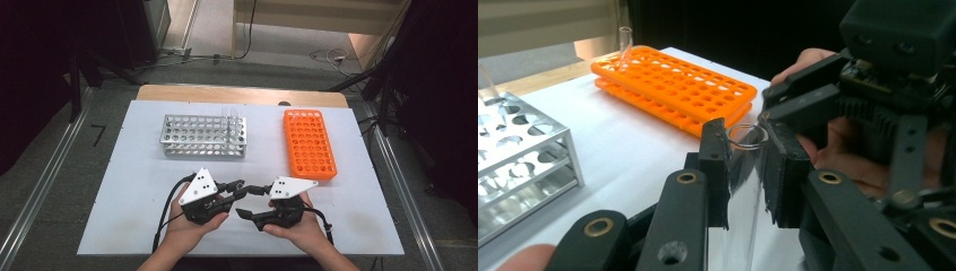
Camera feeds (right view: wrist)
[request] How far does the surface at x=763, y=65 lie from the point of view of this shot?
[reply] 116.3 centimetres
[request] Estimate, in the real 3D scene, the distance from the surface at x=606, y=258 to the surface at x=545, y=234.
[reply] 21.9 centimetres
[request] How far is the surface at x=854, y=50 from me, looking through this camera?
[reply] 13.1 centimetres
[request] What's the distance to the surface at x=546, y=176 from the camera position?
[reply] 23.3 centimetres
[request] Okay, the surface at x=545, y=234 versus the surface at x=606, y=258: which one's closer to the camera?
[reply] the surface at x=606, y=258
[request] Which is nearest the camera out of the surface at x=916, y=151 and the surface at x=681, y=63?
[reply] the surface at x=916, y=151
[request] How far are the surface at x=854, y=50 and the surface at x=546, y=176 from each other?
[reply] 26.7 centimetres
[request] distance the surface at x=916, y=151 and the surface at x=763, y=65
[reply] 111.7 centimetres
